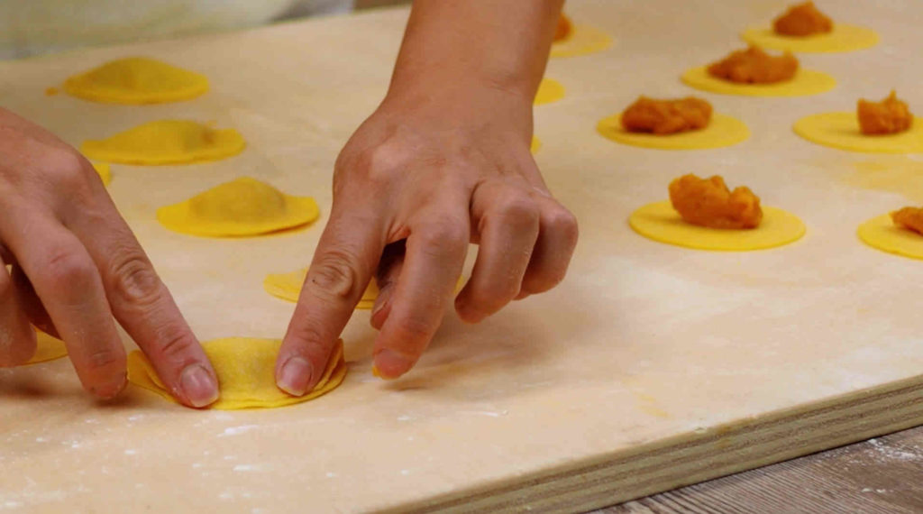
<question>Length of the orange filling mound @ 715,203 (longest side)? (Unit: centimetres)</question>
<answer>3.9 centimetres, roughly.</answer>
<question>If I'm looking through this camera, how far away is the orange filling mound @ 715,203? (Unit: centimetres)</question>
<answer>Estimated at 73.7 centimetres.</answer>
